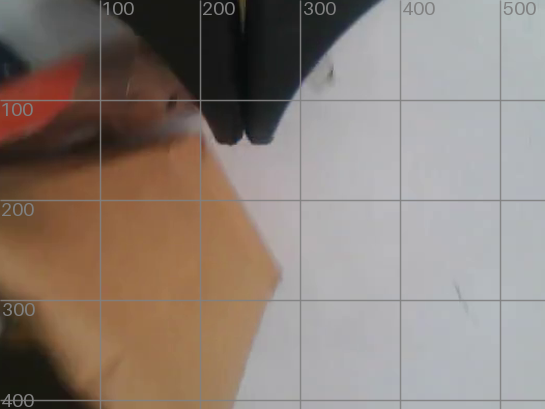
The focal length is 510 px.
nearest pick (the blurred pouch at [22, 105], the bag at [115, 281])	bag
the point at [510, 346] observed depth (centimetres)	41
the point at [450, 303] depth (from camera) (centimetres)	40
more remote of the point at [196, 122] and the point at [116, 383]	point at [196, 122]
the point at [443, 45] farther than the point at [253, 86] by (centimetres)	26
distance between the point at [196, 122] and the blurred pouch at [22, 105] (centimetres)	15
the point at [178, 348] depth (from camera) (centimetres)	21
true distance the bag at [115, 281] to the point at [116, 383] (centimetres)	4
